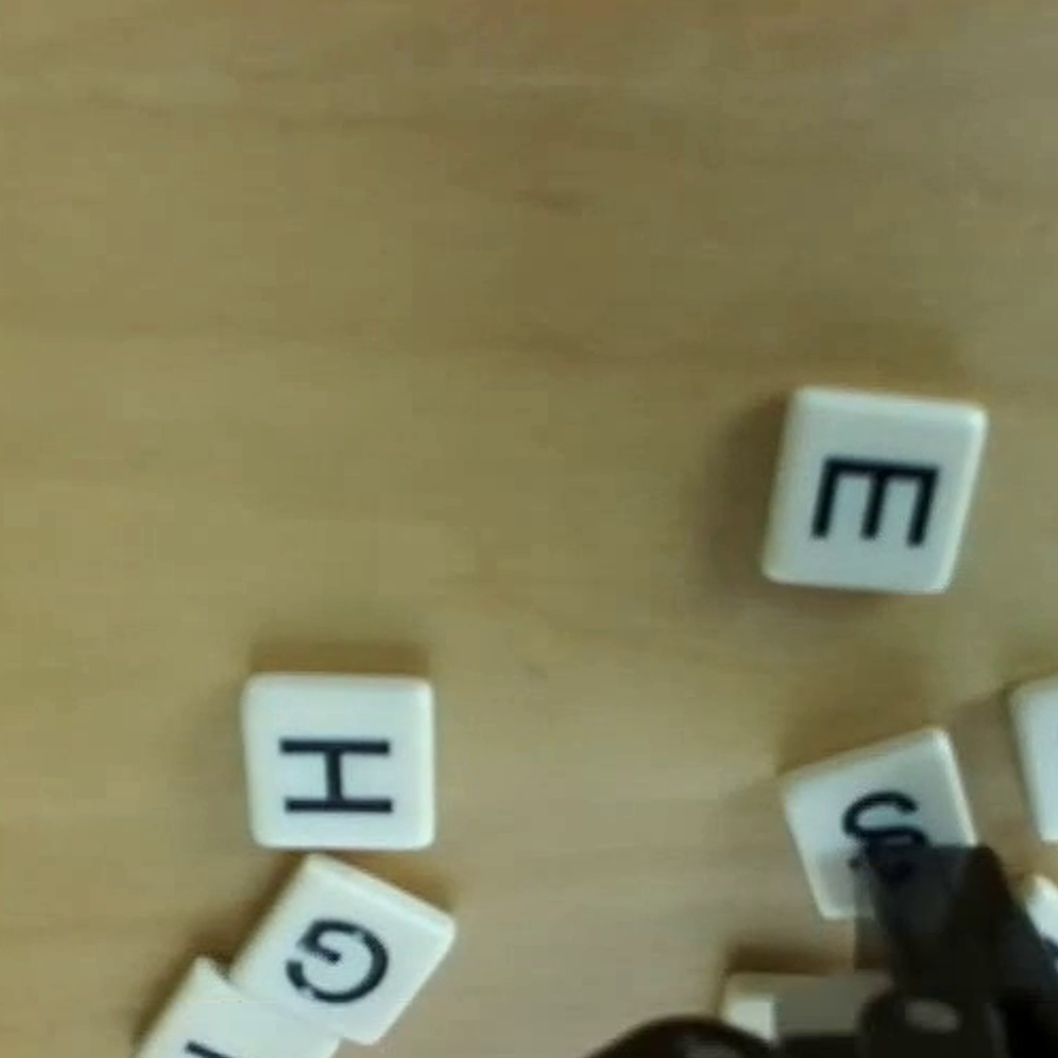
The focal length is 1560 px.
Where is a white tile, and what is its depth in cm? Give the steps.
Position in the image: (880, 453)
Opposite edges: (775, 482), (970, 502)
Apparent span = sqrt((970 - 775)^2 + (502 - 482)^2) = 196 px
Actual span ≈ 1.9 cm
Distance from the camera = focal length * actual span / apparent span = 1560 * 1.9 / 196 = 15.1 cm
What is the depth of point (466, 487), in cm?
14.9
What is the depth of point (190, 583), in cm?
15.2
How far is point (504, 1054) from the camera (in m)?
0.186
